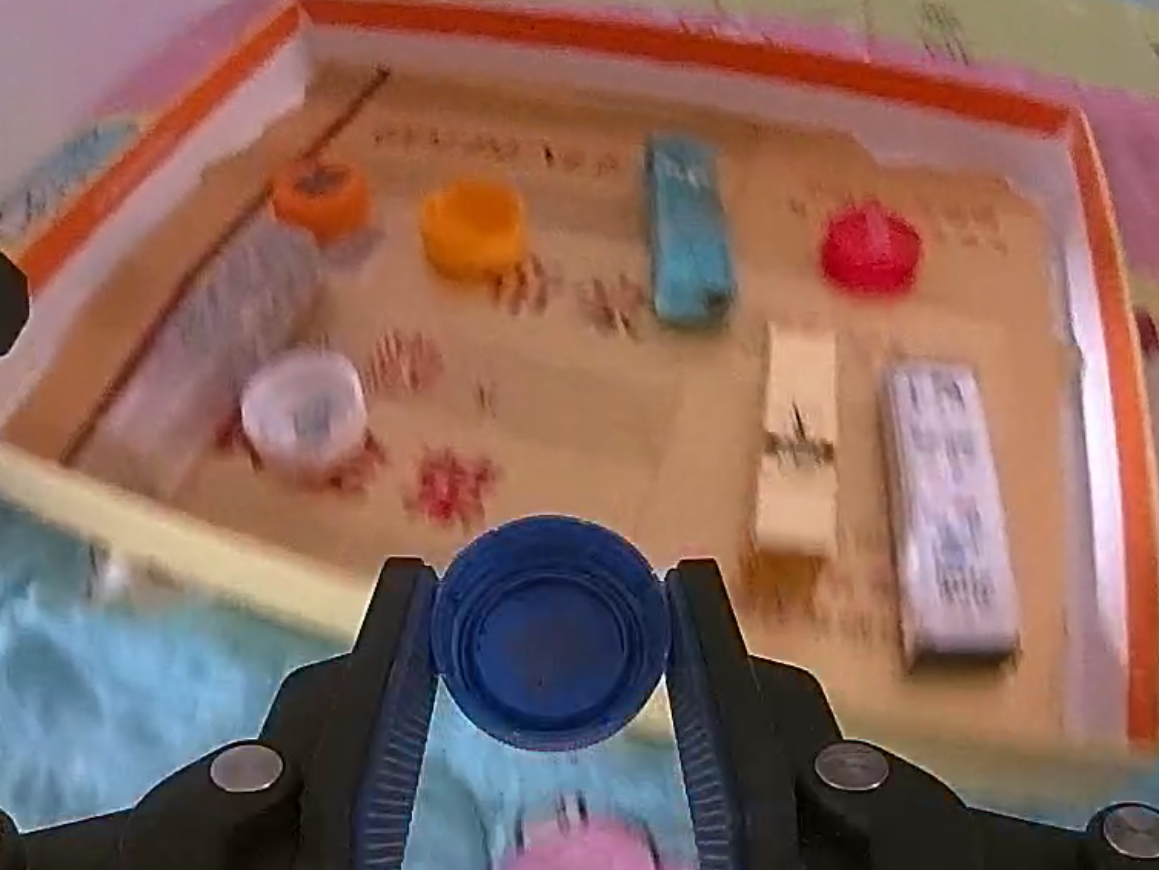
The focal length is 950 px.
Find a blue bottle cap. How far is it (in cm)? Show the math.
Pixel: (544, 617)
Edge pixels: (550, 515), (550, 749)
Size in pixels = 749 - 515 = 234 px
Real size ~ 3.0 cm
Distance from the camera = focal length * real size / size in pixels = 950 * 3.0 / 234 = 12.2 cm
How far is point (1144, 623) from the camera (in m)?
0.159
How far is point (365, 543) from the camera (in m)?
0.212
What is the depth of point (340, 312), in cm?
25.9
